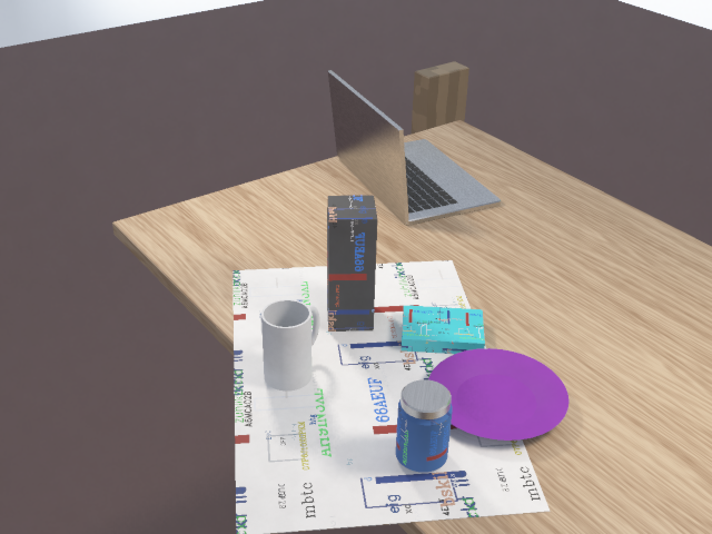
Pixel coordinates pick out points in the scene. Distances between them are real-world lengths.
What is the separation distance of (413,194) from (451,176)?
11.6 centimetres

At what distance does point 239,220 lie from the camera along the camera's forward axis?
1.72 m

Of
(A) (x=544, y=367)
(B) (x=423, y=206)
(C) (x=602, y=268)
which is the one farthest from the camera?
(B) (x=423, y=206)

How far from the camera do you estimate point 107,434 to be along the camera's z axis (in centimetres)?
257.8

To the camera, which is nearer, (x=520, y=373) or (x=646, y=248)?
(x=520, y=373)

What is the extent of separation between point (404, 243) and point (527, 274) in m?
0.23

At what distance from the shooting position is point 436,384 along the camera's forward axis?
1.17 metres

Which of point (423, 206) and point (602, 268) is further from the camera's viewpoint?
point (423, 206)

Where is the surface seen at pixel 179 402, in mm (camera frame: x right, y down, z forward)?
(-518, 397, 2699)

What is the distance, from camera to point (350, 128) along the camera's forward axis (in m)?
1.82

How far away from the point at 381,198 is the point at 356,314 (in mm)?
427

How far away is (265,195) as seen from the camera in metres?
1.81

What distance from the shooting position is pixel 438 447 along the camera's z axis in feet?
3.79

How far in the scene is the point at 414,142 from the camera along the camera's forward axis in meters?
2.00

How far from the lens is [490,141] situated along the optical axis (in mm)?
2045

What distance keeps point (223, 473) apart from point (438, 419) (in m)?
1.45

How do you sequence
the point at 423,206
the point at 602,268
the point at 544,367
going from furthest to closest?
the point at 423,206 > the point at 602,268 > the point at 544,367

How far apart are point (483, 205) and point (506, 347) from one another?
0.44m

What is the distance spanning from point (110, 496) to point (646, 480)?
1.60m

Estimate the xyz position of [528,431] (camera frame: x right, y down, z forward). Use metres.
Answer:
(0.232, 0.220, 1.229)

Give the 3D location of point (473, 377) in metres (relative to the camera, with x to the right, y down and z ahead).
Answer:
(0.171, 0.161, 1.337)

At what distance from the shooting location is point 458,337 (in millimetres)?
1386
